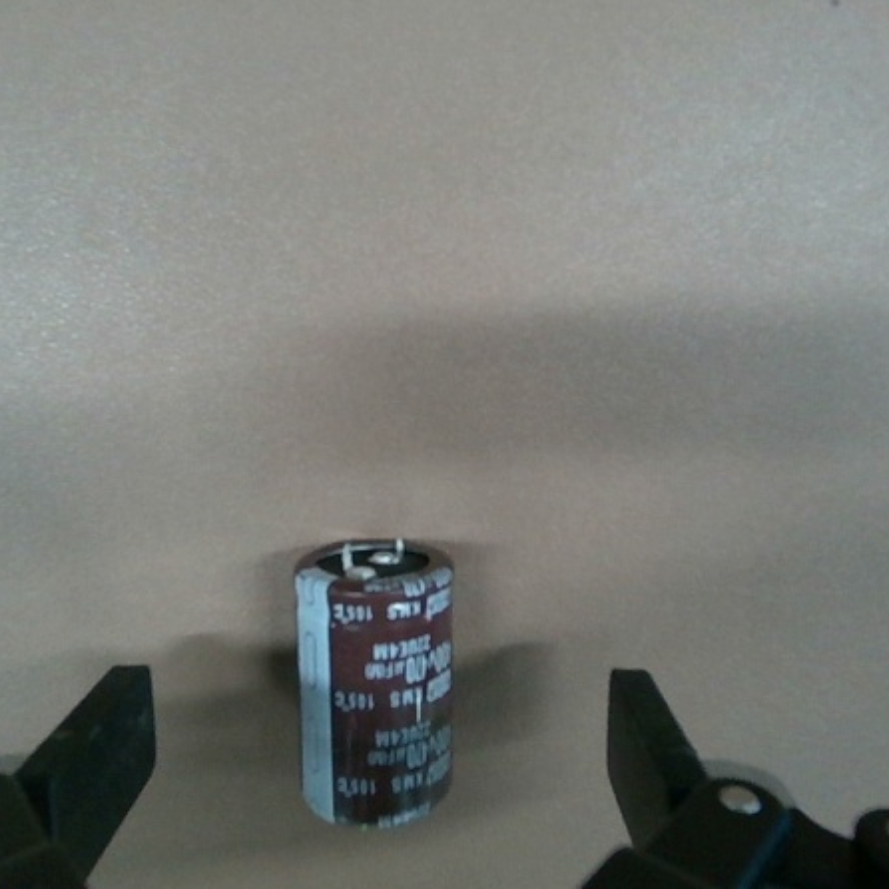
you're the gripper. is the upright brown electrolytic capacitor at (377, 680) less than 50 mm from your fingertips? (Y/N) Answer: Y
